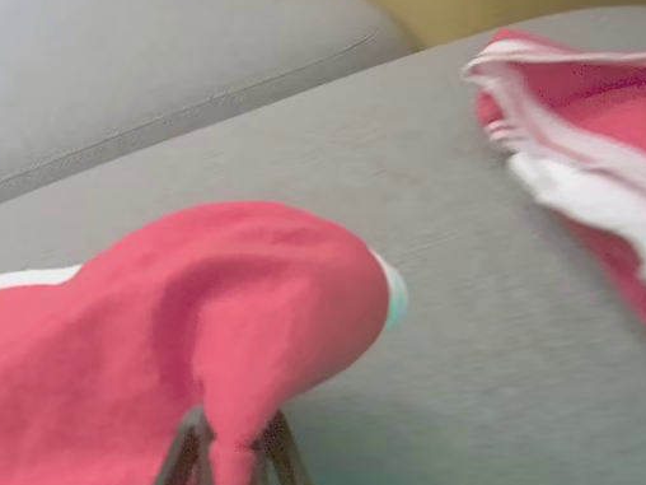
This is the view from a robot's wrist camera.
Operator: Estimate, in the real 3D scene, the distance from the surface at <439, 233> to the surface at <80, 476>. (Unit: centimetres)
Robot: 16.5 centimetres.
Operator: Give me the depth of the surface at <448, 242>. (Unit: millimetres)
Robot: 228 millimetres.
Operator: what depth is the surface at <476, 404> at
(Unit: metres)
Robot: 0.168 metres.
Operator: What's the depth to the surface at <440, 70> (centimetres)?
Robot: 37.5 centimetres.
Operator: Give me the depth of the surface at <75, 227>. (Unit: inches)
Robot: 11.7 inches.
